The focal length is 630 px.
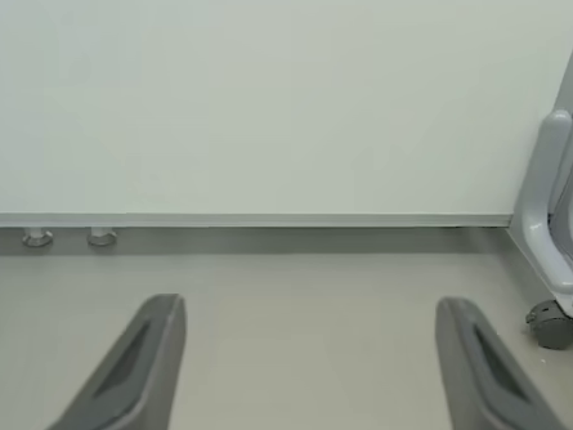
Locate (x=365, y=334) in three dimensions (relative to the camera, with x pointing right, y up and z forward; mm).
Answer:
(98, -147, 768)

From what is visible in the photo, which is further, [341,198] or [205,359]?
[341,198]

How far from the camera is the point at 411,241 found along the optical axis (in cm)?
94.5

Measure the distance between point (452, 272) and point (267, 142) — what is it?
0.324m

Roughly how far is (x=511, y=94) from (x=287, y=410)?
1.532 feet

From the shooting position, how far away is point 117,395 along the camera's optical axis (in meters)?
0.082

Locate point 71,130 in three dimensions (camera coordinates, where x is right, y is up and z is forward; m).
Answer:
(-0.249, 0.097, 0.747)

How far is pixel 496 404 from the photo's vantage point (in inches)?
3.26

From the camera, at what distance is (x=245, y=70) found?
734mm

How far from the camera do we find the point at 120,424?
0.077 meters

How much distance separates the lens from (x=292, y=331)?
2.507 feet

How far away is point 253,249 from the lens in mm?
903

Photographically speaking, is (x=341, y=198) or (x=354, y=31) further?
(x=341, y=198)

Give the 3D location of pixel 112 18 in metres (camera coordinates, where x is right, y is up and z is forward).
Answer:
(-0.182, 0.205, 0.688)

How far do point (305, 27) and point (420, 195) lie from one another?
0.273 m

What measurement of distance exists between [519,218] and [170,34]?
0.511 metres

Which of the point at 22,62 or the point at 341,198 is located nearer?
the point at 22,62

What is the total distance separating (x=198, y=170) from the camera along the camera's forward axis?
794mm

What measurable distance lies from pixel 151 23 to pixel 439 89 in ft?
1.119

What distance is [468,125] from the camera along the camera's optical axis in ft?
2.638

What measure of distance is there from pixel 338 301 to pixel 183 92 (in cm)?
32.2
